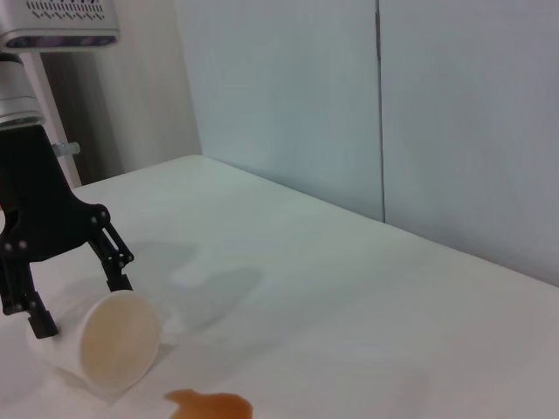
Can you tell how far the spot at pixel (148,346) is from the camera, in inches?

16.3 in

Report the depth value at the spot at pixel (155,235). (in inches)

25.2 in

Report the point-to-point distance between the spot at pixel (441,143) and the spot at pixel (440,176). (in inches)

1.4 in

